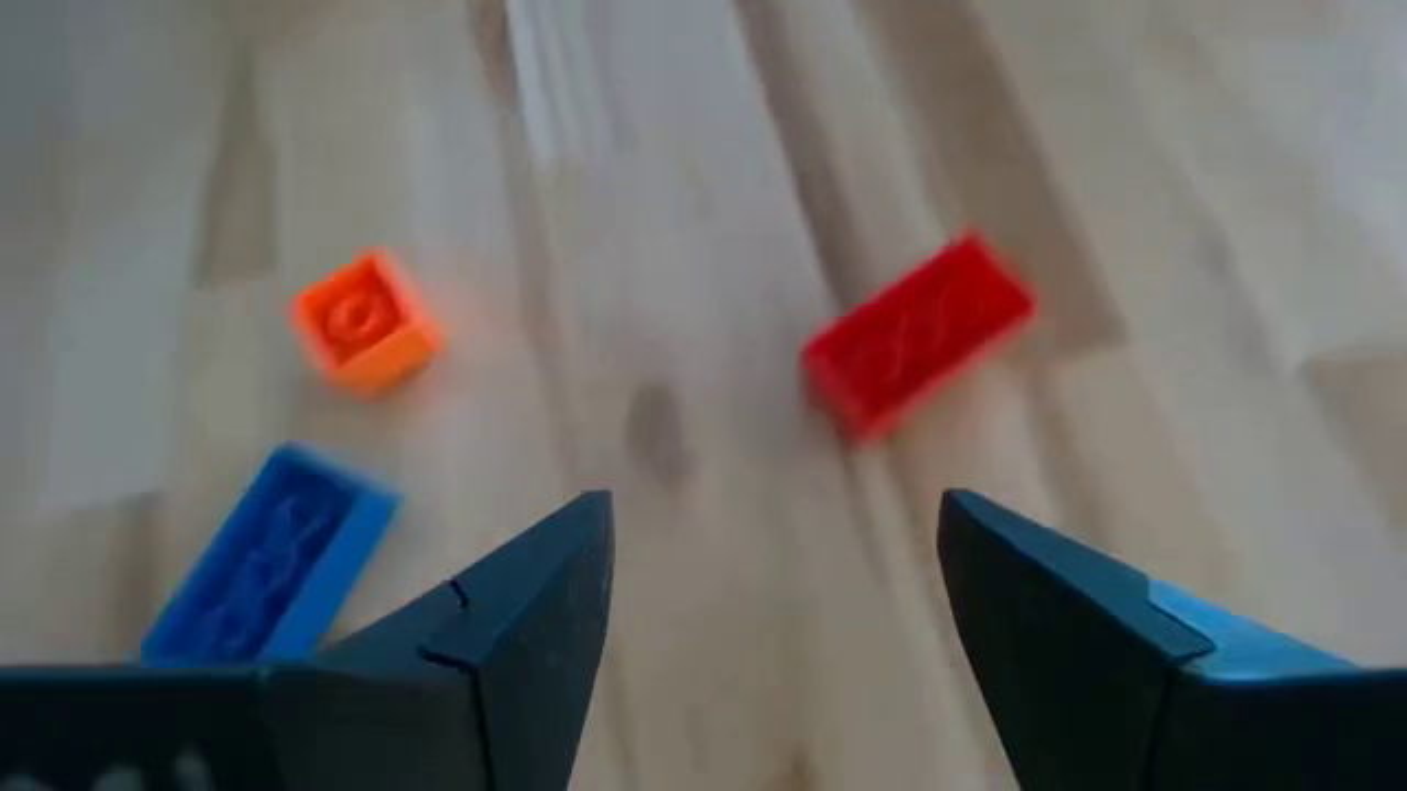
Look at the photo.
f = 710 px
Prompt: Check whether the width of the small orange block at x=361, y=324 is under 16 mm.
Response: No

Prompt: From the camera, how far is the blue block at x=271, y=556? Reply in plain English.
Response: 191 mm or so.

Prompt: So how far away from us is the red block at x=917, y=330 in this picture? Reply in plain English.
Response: It's roughly 205 mm from the lens.

